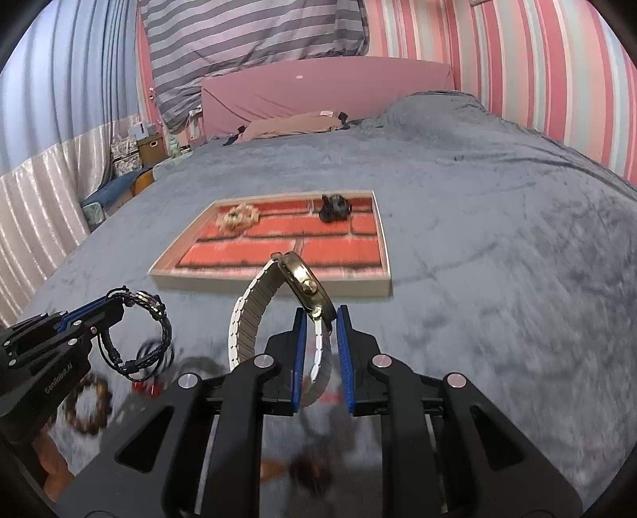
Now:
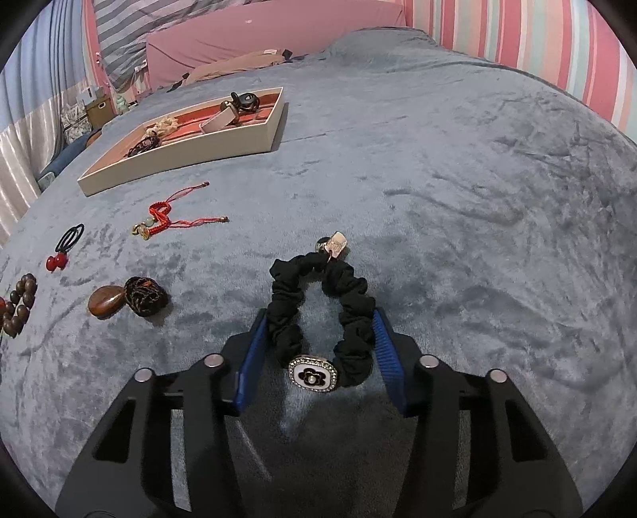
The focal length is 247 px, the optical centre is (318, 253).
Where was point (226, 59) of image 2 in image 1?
[283, 116]
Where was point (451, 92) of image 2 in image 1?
[527, 202]
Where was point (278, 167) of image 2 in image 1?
[403, 327]
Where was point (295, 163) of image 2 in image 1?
[418, 323]
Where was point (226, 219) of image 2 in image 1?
hidden
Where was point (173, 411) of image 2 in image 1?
on the gripper
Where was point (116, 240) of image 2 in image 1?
hidden
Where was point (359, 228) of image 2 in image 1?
hidden
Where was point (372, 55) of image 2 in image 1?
[435, 132]
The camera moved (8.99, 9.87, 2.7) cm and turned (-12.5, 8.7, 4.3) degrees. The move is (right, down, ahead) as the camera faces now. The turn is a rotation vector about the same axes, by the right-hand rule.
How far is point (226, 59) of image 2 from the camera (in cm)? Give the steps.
Match in image 1: (283, 116)
Lens distortion: too large to triangulate
Depth: about 124.1 cm
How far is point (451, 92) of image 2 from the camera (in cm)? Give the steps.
Match in image 1: (527, 202)
Lens distortion: too large to triangulate
Depth: about 33.8 cm
